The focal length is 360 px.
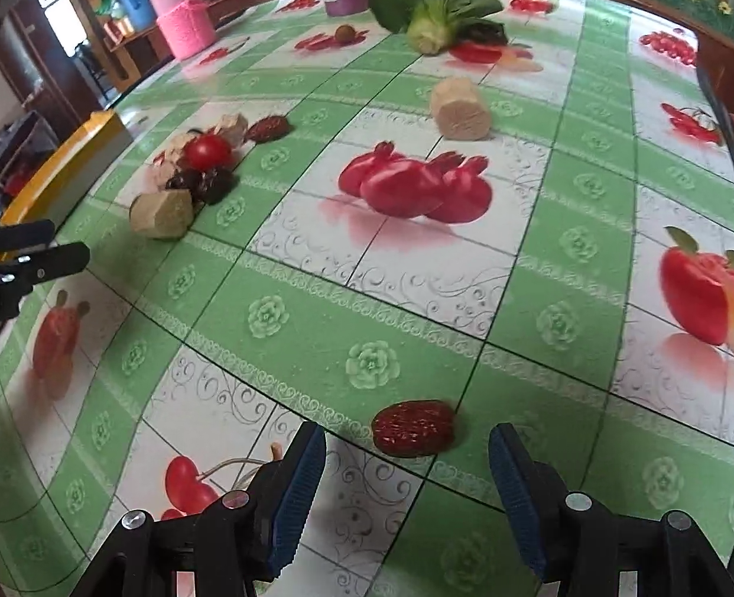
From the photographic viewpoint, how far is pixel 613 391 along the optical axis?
121mm

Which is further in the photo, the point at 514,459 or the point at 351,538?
the point at 351,538

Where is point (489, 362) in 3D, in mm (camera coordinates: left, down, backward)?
(-49, 26, -139)

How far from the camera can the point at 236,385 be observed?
155mm

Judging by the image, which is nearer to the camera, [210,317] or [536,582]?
[536,582]

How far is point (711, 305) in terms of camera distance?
126mm

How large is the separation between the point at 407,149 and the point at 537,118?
98 mm

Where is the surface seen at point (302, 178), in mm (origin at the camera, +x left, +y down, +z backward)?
(40, -74, -214)

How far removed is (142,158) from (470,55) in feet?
1.061

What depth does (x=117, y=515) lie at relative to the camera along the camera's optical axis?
0.132m

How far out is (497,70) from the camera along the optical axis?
0.254 m

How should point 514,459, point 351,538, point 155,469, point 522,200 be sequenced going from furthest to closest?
point 522,200 → point 155,469 → point 351,538 → point 514,459

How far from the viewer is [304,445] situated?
102 millimetres

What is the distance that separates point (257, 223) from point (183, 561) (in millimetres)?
176

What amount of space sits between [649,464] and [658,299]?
8.0 centimetres

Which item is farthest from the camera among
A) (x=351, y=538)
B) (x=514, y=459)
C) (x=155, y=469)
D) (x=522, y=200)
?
(x=522, y=200)

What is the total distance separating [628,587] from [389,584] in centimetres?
9.7

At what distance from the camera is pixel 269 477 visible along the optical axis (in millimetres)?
85

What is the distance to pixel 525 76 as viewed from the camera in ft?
0.805

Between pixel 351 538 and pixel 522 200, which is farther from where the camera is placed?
pixel 522 200

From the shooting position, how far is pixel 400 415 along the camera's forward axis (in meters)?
0.122

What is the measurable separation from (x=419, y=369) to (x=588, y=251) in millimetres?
104

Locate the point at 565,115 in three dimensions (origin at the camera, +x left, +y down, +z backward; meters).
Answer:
(-0.138, -0.137, -0.211)
